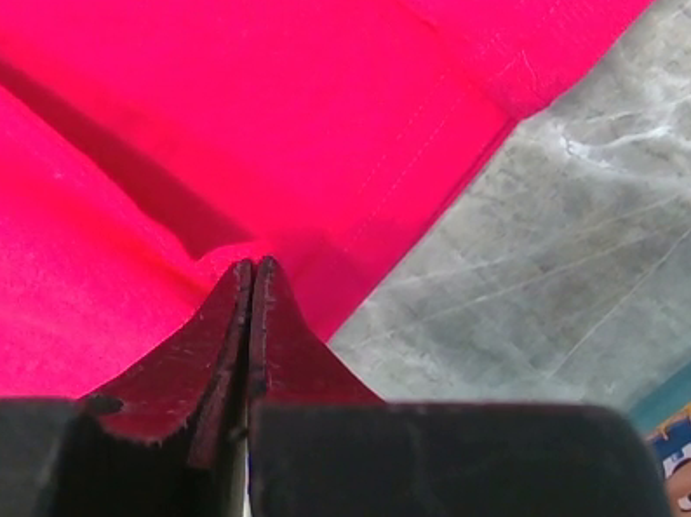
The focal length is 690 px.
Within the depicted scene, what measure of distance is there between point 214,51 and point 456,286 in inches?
3.62

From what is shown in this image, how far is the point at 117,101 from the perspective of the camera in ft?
0.556

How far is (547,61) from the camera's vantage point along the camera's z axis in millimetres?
154

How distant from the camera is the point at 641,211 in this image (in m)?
0.186

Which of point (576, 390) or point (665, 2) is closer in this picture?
point (665, 2)

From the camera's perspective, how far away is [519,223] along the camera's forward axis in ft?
0.615

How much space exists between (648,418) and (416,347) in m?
0.063

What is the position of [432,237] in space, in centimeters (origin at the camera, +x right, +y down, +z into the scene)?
(2.3, -0.6, 19.0)

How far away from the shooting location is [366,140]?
17.3 cm

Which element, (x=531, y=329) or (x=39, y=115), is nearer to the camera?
(x=39, y=115)

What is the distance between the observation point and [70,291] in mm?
182

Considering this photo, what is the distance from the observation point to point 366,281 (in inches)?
7.52

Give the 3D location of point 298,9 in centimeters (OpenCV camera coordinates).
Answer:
(-1.1, -5.9, 15.9)

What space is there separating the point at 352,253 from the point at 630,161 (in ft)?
0.246

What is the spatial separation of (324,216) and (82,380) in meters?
0.090

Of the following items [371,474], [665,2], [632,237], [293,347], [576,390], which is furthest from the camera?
[576,390]

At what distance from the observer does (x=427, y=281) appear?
195 millimetres
